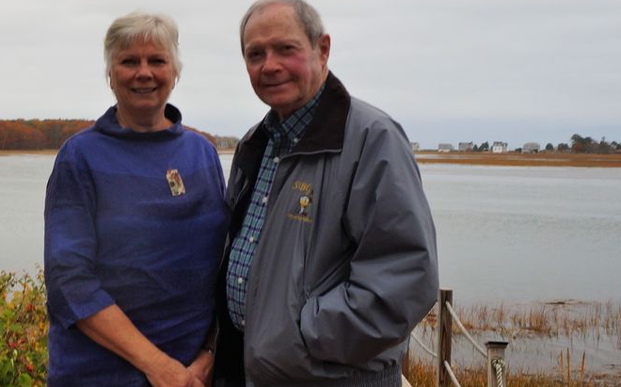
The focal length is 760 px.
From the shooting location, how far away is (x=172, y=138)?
266 centimetres

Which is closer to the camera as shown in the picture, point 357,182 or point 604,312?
point 357,182

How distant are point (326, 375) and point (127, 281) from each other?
2.31ft

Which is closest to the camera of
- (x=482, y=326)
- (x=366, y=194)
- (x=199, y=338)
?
(x=366, y=194)

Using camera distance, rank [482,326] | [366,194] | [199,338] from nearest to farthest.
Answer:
1. [366,194]
2. [199,338]
3. [482,326]

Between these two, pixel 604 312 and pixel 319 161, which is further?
pixel 604 312

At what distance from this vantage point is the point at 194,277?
8.56 feet

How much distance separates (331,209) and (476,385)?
21.4 feet

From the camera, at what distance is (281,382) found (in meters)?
2.40

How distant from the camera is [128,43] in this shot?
2.46 meters

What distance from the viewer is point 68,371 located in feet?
8.13

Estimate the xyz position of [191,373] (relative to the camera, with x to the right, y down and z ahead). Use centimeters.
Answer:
(-40, 61, 259)

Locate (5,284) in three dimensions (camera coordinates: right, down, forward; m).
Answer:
(-2.34, 0.70, 5.86)

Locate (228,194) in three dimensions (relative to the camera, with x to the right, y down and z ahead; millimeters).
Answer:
(-302, 3, 2804)

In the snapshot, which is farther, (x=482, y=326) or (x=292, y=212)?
(x=482, y=326)

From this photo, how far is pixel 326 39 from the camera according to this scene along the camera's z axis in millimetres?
2549

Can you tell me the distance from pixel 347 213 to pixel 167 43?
2.73ft

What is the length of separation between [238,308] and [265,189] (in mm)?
411

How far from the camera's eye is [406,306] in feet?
7.30

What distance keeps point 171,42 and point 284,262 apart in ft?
2.71

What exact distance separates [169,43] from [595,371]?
9.67 meters

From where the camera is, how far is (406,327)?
7.45 feet

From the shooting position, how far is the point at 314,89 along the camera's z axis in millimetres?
2547
